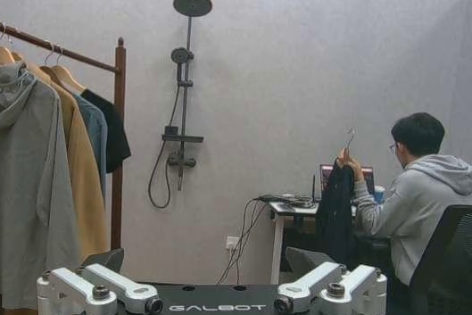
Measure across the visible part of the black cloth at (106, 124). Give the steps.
Actual span ≈ 25.5 cm
Endpoints: (97, 95), (120, 164)
Span in the image = √((120 - 97)² + (164 - 95)²) = 73 px
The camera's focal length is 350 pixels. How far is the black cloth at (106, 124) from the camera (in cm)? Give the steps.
Distance from the camera = focal length · actual span / span in the image = 350 · 25.5 / 73 = 122.3 cm
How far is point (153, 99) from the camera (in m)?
2.446
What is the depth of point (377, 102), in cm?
241.9
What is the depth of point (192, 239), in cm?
253.9
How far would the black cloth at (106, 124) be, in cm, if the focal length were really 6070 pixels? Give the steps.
Distance from the camera = focal length · actual span / span in the image = 6070 · 25.5 / 73 = 2120.3 cm
